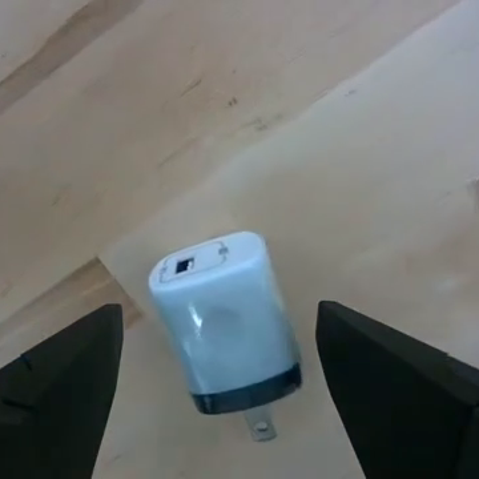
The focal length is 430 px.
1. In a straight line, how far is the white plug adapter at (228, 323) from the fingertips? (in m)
The white plug adapter at (228, 323) is 0.016 metres away.
